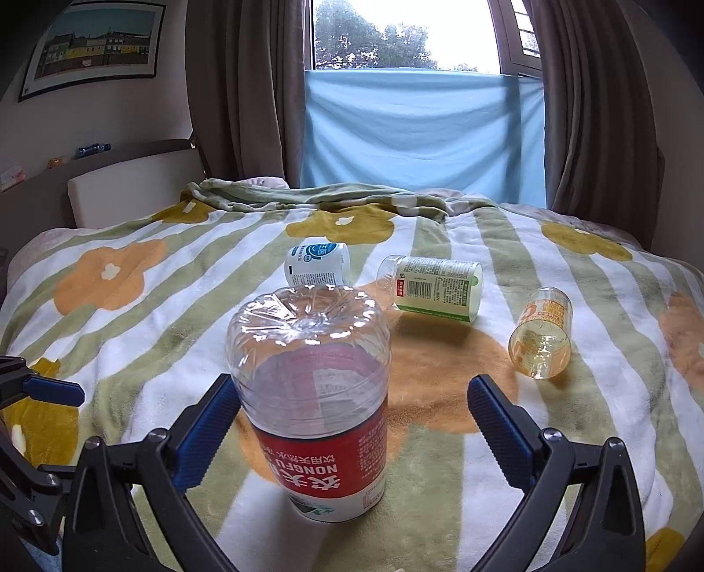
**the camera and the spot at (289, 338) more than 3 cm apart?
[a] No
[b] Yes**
b

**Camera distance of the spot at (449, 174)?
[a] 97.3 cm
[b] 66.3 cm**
a

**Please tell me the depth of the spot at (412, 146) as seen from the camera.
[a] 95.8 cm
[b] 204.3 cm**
a

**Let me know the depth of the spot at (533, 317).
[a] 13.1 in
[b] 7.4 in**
b

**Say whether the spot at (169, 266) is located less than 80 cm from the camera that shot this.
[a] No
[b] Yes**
b

